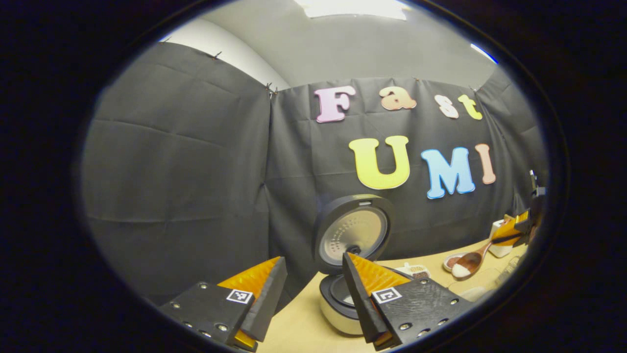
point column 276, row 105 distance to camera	42 in
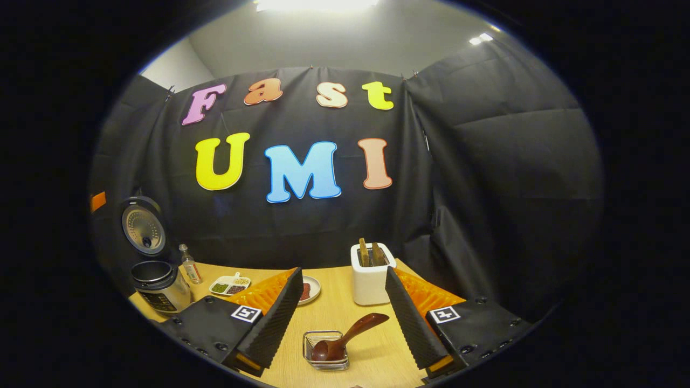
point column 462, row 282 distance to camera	23 in
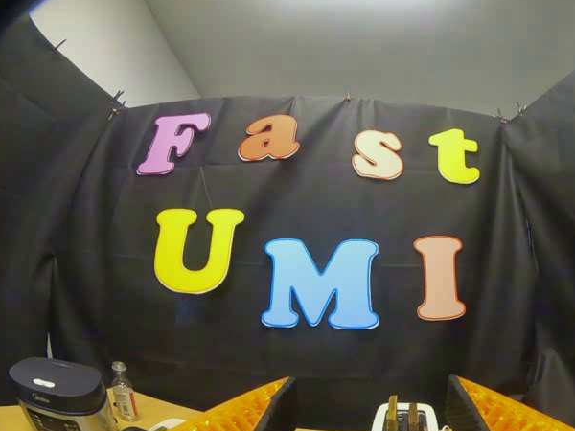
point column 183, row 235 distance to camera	41 in
